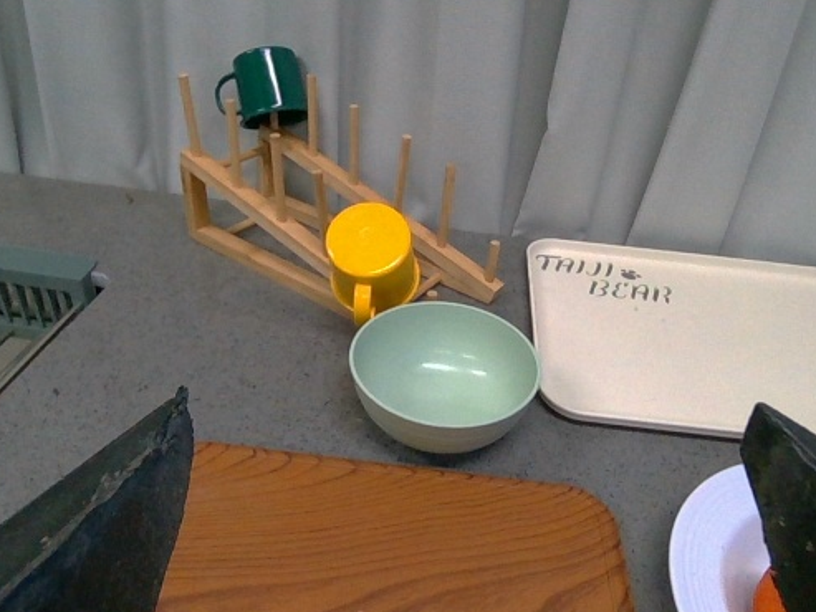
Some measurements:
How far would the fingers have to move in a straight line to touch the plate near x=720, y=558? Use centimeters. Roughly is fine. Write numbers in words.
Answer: thirty-six centimetres
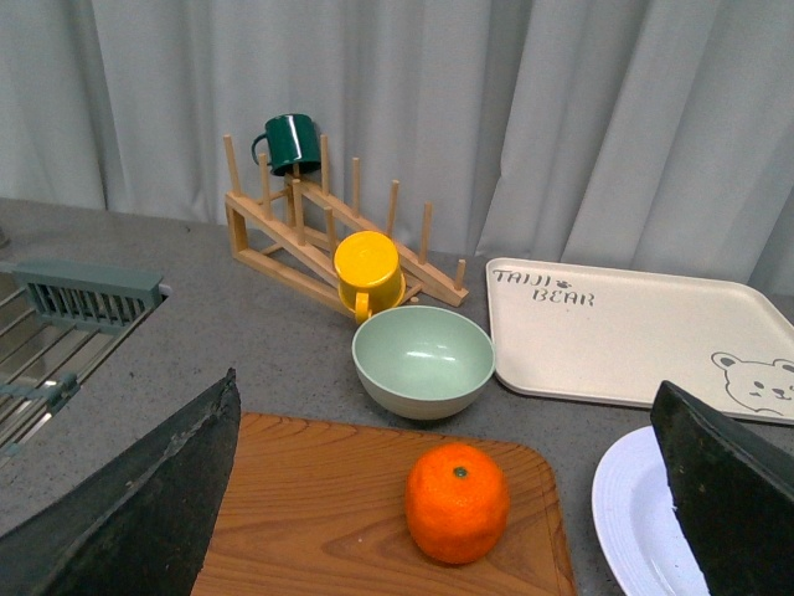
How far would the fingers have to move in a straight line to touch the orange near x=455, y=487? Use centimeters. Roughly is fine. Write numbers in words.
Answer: twenty-four centimetres
